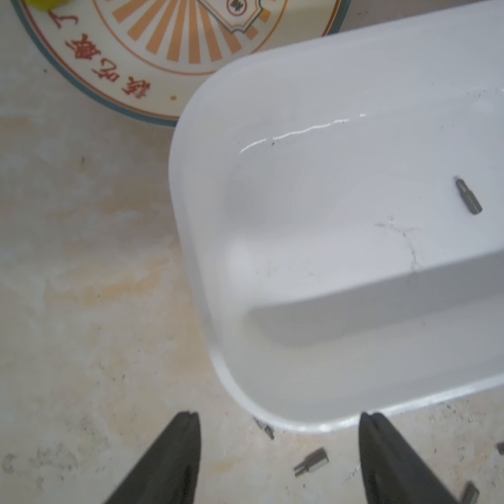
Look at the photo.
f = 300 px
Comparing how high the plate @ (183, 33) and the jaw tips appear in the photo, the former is higher.
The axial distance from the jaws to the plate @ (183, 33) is 0.16 m.
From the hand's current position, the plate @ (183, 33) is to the left.
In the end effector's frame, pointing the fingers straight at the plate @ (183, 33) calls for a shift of 0.05 m left and 0.11 m up.
